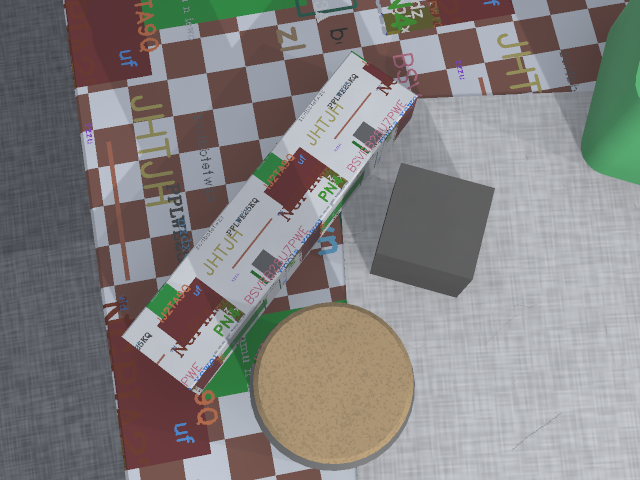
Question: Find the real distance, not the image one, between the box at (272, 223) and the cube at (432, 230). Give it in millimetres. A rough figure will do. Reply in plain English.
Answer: Close to 81 mm.

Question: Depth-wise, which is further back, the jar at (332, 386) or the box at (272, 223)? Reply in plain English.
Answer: The box, by depth.

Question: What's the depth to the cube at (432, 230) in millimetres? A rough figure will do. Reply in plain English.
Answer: It's roughly 431 mm from the lens.

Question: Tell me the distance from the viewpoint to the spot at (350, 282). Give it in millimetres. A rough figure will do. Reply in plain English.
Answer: Around 474 mm.

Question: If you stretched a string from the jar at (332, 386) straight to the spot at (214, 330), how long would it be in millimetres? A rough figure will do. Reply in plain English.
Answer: Looks like 118 mm.

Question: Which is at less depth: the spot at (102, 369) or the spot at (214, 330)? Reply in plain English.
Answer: The spot at (214, 330) is nearer.

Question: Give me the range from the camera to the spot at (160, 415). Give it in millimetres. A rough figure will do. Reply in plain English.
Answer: It's roughly 456 mm from the lens.

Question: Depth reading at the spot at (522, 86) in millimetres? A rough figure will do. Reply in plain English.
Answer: 505 mm or so.

